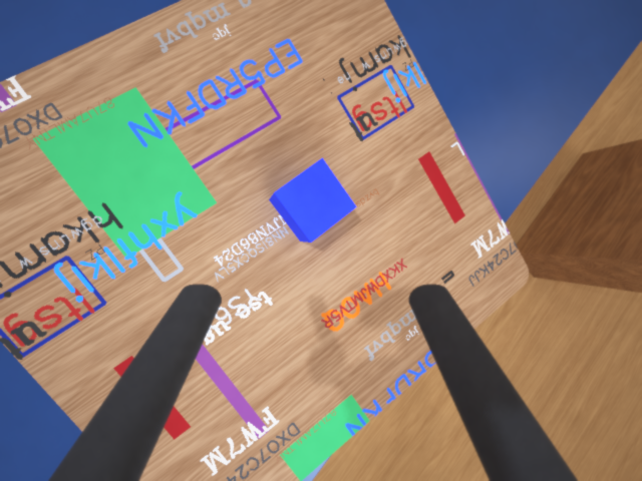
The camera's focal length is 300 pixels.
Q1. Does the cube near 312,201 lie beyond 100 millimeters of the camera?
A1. yes

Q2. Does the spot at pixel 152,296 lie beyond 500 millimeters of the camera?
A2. no

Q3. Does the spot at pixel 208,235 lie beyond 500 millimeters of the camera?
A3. no

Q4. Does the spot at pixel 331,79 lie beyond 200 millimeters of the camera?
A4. yes

